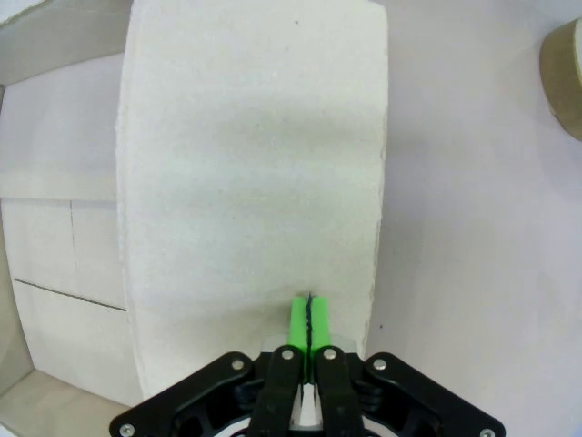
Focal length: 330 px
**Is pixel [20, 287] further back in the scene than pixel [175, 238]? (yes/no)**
Yes

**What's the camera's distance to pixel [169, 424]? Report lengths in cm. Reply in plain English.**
Looking through the camera, pixel [169, 424] is about 7.0 cm away.

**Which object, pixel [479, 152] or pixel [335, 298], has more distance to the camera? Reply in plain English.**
Of the two, pixel [479, 152] and pixel [335, 298], the farther is pixel [479, 152].

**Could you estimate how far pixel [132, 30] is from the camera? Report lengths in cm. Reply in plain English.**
The z-distance from the camera to pixel [132, 30] is 11.6 cm.

